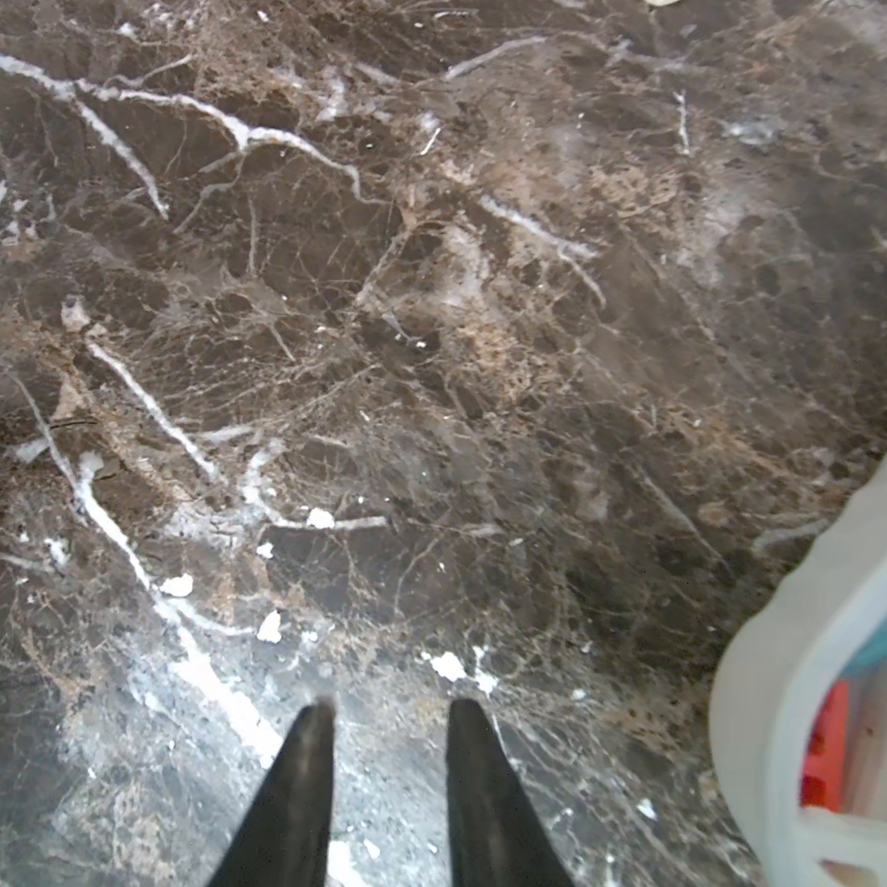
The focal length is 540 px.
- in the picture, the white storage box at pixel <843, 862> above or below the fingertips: Below.
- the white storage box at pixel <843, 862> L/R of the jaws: Right.
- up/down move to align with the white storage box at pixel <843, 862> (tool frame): 2.2 in down.
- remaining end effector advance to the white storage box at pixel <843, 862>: 0.4 in.
